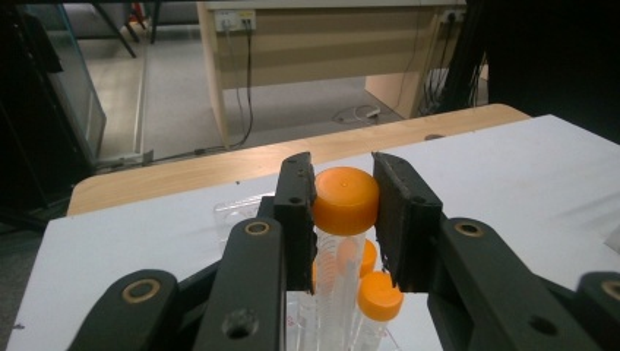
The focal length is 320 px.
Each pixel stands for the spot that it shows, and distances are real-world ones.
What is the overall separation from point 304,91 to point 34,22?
158.8cm

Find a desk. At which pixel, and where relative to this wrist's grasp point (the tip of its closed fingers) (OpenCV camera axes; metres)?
(315, 44), offset (0.016, -0.626, 1.397)

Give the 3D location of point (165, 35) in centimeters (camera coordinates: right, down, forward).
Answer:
(-159.9, -155.8, 351.4)

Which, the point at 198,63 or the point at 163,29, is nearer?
the point at 198,63

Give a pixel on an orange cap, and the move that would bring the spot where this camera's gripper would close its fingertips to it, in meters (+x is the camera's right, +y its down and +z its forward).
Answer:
(345,201), offset (0.001, 0.006, -0.016)

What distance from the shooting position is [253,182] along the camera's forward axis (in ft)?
1.323

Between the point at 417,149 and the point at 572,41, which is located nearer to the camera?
the point at 417,149

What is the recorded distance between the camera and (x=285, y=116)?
2013mm

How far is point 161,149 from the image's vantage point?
65.52 inches

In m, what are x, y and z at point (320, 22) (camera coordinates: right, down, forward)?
(0.052, -0.707, 1.462)

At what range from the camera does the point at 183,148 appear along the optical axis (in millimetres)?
1680

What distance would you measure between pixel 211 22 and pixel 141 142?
30.61 inches

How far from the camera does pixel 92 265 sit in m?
0.294

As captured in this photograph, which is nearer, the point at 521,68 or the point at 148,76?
the point at 521,68

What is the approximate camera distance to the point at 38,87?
3.443 feet

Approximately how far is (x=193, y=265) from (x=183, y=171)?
18.3 cm

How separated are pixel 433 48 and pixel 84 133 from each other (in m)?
1.727

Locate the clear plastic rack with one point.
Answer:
(233, 212)

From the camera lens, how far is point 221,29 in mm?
1346

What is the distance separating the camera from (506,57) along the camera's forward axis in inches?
51.82
